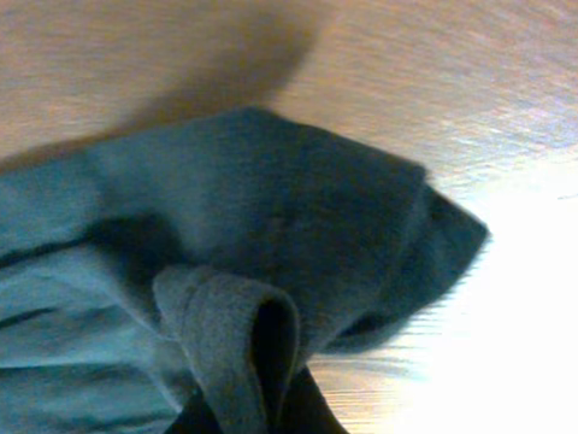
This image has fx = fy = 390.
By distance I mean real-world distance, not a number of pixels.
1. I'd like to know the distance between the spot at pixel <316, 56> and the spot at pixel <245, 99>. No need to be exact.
about 3 centimetres
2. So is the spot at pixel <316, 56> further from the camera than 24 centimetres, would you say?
no
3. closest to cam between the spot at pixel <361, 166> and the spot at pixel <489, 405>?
the spot at pixel <361, 166>
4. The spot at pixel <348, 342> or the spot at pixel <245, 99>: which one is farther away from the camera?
the spot at pixel <348, 342>
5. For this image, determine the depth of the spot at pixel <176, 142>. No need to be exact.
about 14 centimetres
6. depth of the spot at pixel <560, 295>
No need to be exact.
about 14 centimetres
